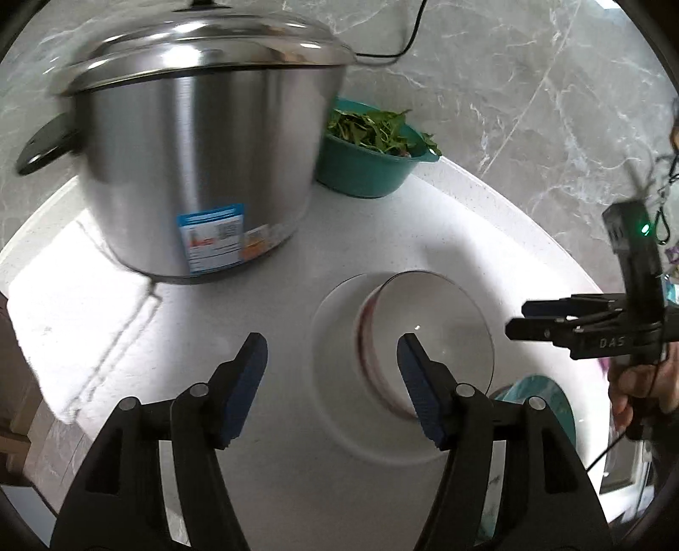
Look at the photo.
i need the depth for the spot at pixel (186, 193)
I need it in cm. Return JSON. Answer: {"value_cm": 14.2}
Tell me which of the spot at pixel (441, 146) and the spot at pixel (516, 345) sits nearer to the lens. Return JSON. Answer: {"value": "spot at pixel (516, 345)"}
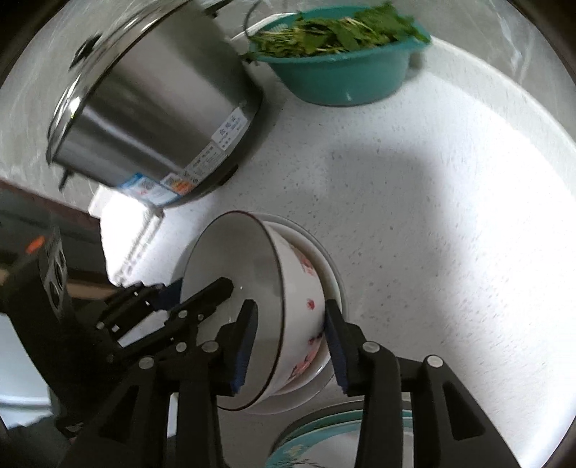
i need the depth for the spot at pixel (193, 319)
I need it in cm. Return JSON. Answer: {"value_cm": 12.0}
Tell me which of the spot at pixel (405, 372) and the spot at pixel (172, 264) sits nearer to the lens. Return JSON. Answer: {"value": "spot at pixel (405, 372)"}
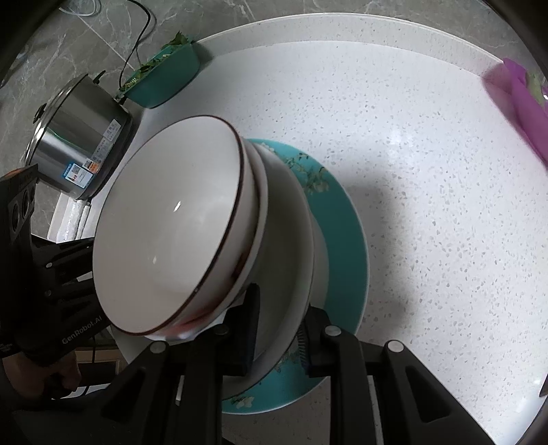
i need the depth for the spot at pixel (121, 263)
I need it in cm. Return JSON. Answer: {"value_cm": 10.0}
Tell me which of the spot at pixel (272, 99) and the spot at pixel (109, 299) sits nearer to the lens. Return JSON. Answer: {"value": "spot at pixel (109, 299)"}
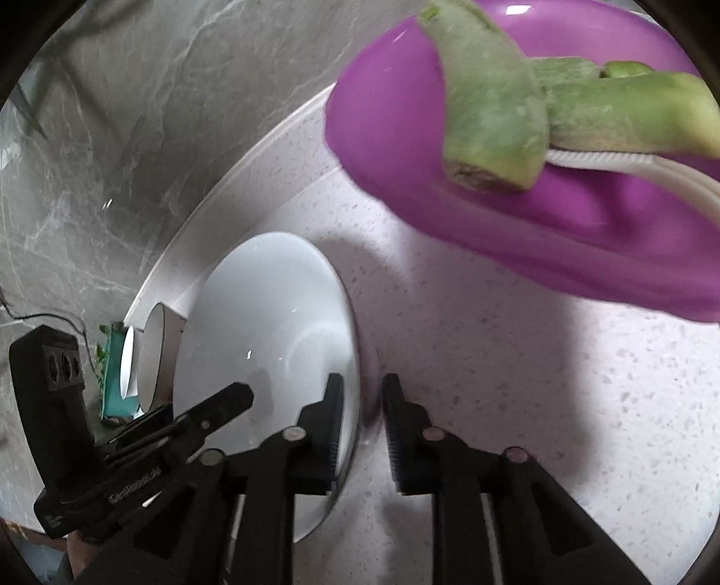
i need the depth for the spot at pixel (518, 311)
I need it in cm. Return JSON. Answer: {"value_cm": 10.9}
Tell me which of the spot at pixel (309, 356) and the spot at pixel (533, 367) sits nearer to the lens. Return JSON. Answer: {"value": "spot at pixel (533, 367)"}
